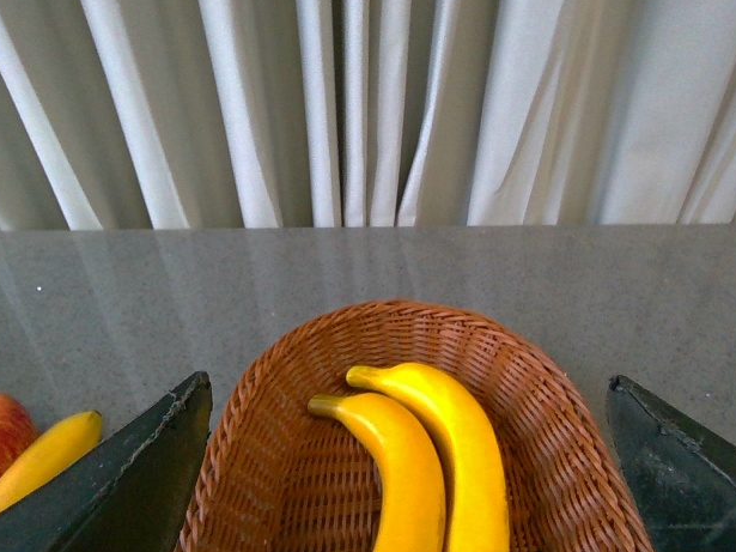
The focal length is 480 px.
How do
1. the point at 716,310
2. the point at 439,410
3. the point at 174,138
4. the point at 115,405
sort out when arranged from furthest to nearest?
the point at 174,138 > the point at 716,310 > the point at 115,405 > the point at 439,410

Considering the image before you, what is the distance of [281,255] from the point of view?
2.020 feet

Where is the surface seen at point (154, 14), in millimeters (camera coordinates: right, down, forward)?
(-248, -303, 553)

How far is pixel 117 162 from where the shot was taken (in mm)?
675

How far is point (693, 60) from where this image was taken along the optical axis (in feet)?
1.695

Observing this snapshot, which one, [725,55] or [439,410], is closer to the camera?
[439,410]

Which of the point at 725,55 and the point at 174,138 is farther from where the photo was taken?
the point at 174,138

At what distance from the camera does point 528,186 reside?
24.23 inches

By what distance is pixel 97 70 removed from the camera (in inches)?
23.71

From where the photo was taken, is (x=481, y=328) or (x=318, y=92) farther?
(x=318, y=92)

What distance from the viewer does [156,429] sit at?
0.255 ft

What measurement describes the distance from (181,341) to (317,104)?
318 millimetres

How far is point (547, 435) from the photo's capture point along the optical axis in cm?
31.9

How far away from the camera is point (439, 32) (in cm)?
51.5

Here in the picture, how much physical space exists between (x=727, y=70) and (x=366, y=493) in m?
0.572

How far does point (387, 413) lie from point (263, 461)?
0.089 meters

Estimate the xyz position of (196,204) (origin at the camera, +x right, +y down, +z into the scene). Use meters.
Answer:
(-0.248, -0.104, 0.690)

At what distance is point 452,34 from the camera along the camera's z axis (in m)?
0.516

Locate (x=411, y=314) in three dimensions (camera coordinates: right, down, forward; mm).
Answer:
(36, 32, 398)

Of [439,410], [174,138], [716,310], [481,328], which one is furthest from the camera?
[174,138]

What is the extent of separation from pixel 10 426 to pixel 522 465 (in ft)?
1.214

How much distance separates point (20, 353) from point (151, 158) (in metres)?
0.286

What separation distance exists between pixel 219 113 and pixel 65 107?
194mm
